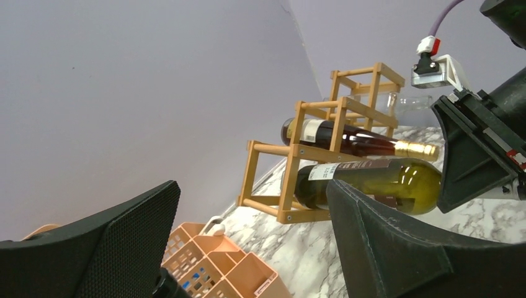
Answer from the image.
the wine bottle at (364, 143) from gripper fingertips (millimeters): 413
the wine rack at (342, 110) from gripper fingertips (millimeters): 391
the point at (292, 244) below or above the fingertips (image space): below
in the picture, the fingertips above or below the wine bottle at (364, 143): below
